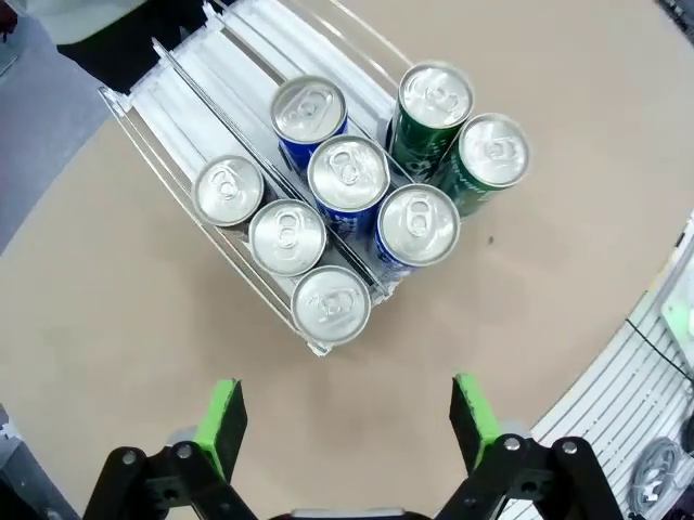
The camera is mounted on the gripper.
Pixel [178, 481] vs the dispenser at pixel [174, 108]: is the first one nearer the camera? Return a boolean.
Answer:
true
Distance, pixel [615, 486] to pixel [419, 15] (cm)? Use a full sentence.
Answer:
From pixel [615, 486] to pixel [419, 15] it is 79.1 cm.
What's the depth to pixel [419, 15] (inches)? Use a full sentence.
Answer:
Seen from the camera, pixel [419, 15] lies at a depth of 15.4 in.
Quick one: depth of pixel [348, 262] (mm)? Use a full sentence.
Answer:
Pixel [348, 262] lies at roughly 367 mm from the camera.
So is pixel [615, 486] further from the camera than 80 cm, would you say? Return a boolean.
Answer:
false
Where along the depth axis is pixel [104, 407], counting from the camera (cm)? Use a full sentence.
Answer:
Pixel [104, 407] lies at roughly 36.9 cm from the camera.
